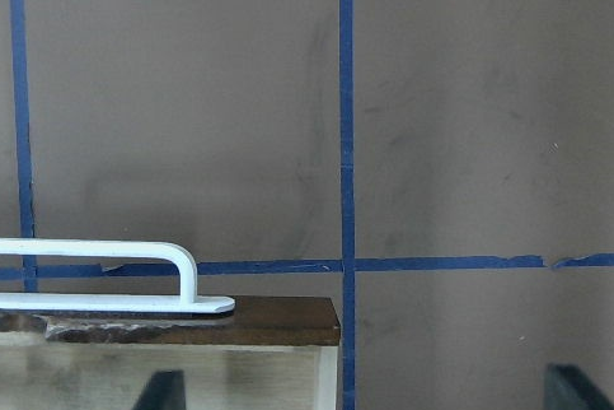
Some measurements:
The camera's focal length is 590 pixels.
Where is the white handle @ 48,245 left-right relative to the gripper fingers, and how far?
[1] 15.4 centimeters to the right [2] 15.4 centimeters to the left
2
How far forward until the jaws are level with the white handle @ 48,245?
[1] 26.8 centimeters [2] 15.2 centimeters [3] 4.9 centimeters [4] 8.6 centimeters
2
